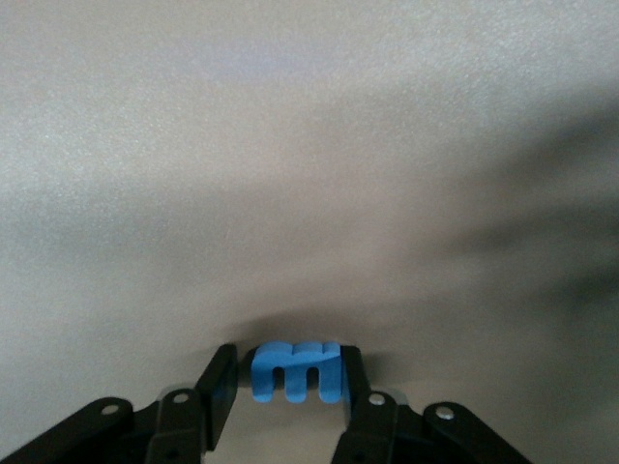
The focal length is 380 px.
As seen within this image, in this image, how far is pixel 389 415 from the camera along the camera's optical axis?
108mm

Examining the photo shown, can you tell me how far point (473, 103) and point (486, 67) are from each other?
0.012 m

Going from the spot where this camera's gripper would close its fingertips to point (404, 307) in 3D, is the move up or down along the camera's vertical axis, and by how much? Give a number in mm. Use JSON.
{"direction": "up", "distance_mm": 34}

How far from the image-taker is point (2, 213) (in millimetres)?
139

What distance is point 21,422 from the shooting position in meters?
0.163

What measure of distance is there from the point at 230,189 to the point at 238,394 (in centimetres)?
8.7

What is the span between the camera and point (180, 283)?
0.146m

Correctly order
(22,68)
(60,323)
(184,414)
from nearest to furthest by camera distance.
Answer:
(184,414) → (22,68) → (60,323)

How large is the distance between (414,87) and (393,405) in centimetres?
10.4

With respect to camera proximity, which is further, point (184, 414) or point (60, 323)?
point (60, 323)

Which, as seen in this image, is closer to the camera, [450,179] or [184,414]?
[184,414]

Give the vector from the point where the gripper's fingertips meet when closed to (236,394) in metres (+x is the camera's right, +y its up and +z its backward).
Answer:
(-0.022, -0.005, 0.005)

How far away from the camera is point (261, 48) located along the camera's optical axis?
0.409 feet

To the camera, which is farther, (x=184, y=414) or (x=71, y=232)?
(x=71, y=232)

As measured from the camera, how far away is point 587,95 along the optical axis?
5.03 inches

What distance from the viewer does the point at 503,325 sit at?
0.492 feet

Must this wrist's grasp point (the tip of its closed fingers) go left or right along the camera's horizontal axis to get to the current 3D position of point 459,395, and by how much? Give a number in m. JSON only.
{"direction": "right", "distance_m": 0.073}

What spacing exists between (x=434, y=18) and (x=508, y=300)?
0.107m

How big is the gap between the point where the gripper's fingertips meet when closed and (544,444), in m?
0.117

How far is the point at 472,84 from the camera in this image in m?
0.127

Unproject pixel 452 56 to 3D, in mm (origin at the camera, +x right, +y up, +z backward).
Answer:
(47, 60, -125)

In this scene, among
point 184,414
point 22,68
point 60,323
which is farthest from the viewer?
point 60,323

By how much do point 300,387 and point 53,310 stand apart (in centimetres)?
10.4

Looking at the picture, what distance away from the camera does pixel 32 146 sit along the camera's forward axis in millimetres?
133

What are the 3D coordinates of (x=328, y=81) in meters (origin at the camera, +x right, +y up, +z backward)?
(0.005, 0.053, -0.127)

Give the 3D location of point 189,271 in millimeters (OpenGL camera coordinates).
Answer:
(-48, -14, -145)

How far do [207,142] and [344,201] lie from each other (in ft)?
0.175
